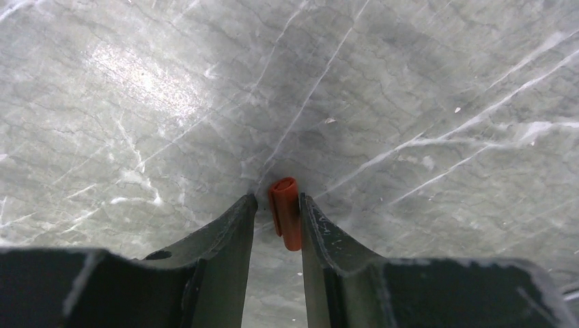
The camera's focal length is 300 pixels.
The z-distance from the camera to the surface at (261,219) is 15.9 centimetres.
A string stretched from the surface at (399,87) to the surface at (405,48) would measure 1.7 centimetres.
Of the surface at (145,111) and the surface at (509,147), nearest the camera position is the surface at (145,111).
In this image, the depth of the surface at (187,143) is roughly 13.4 centimetres.
